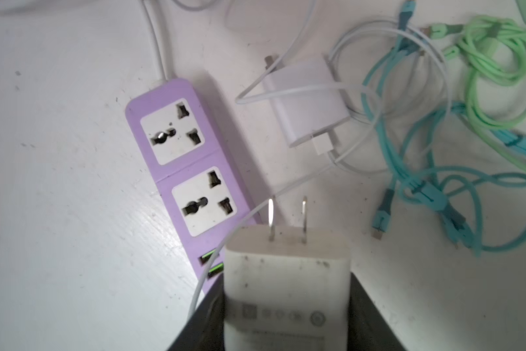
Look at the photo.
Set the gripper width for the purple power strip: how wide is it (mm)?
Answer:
Around 51 mm
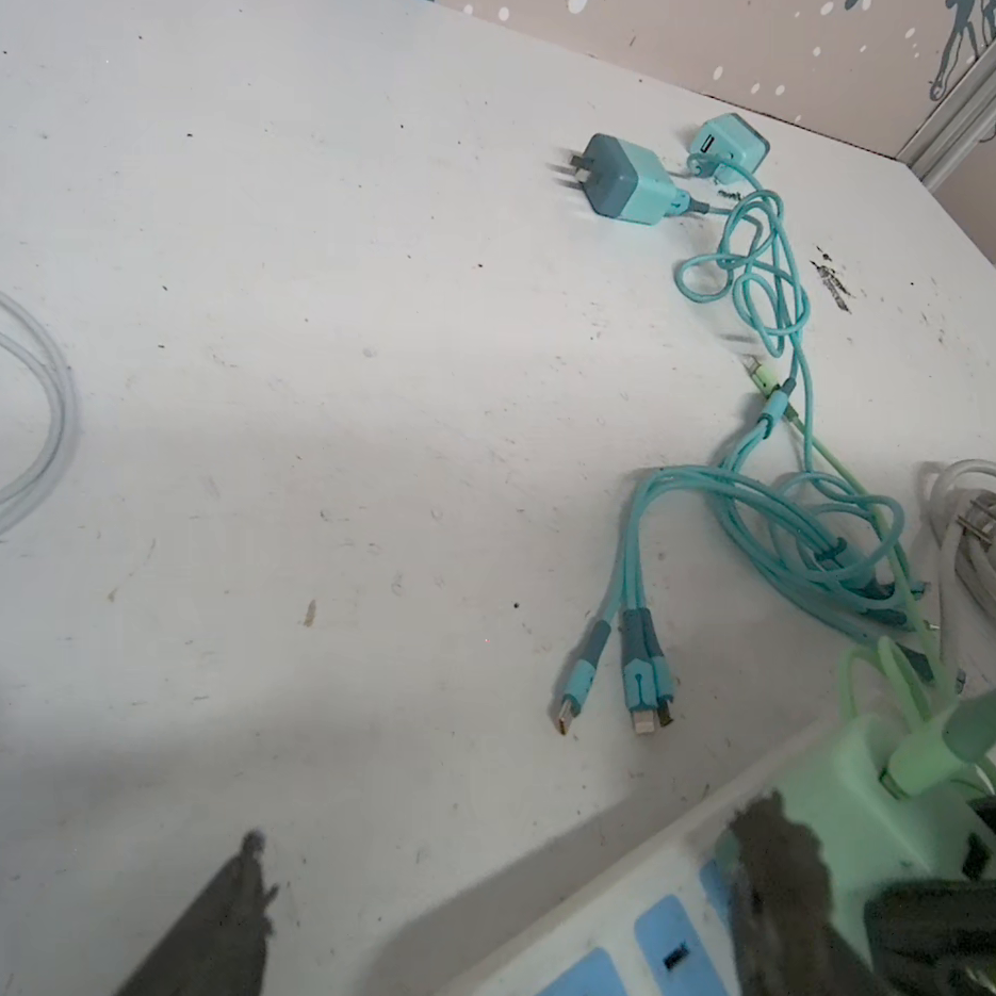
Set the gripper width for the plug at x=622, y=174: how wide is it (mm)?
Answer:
Around 59 mm
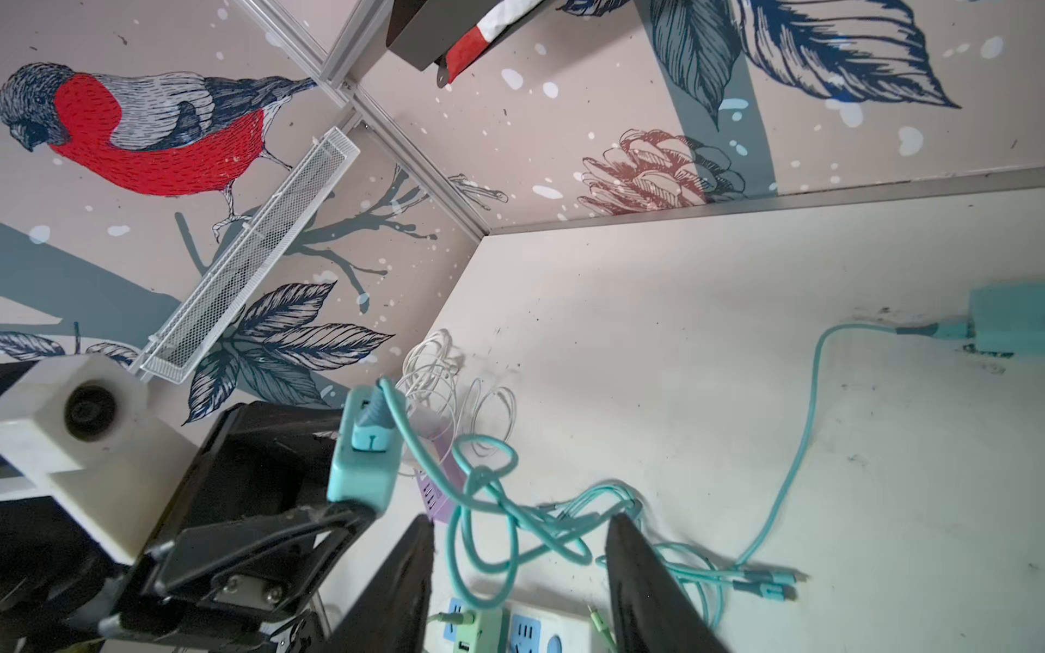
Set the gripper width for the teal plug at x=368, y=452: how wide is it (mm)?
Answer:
Around 26 mm
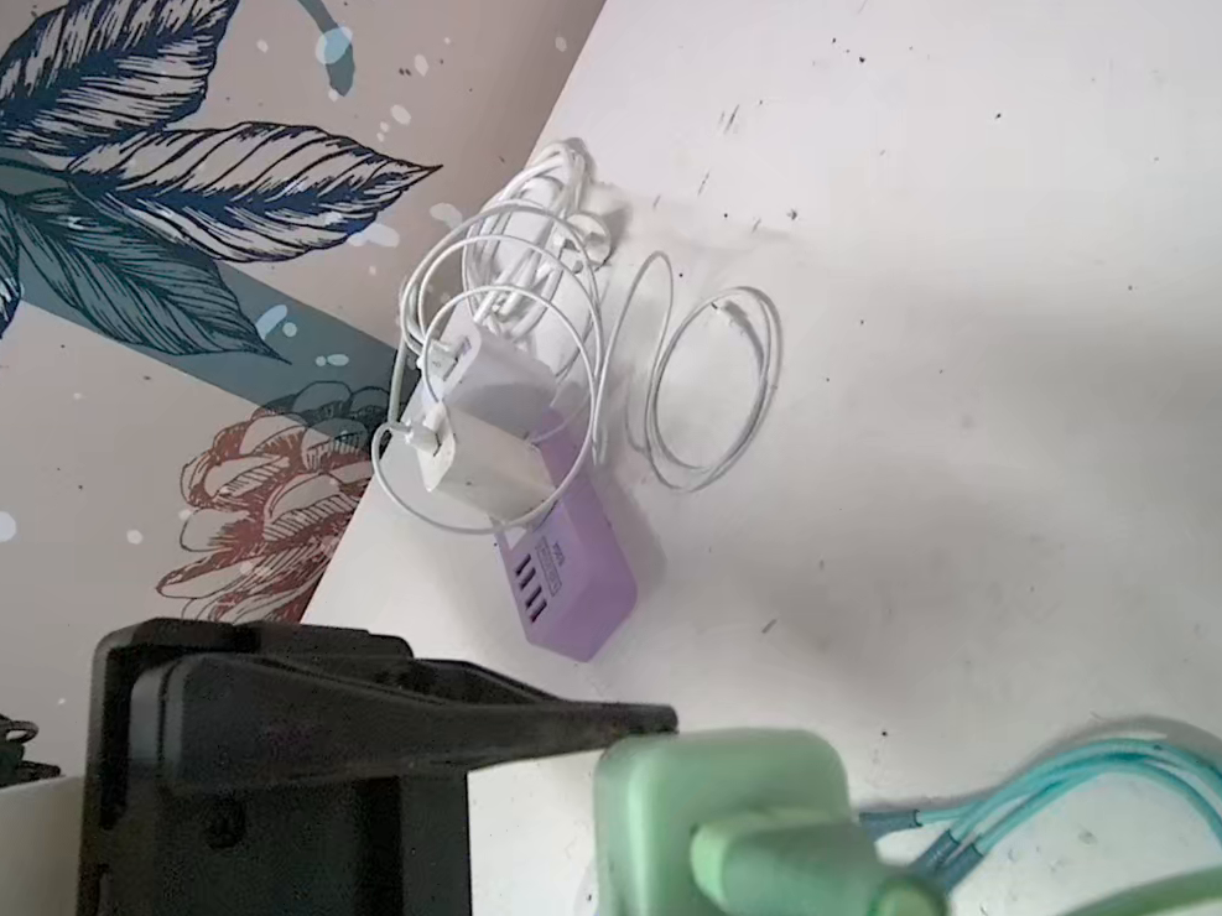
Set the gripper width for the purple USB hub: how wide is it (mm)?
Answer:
Around 58 mm
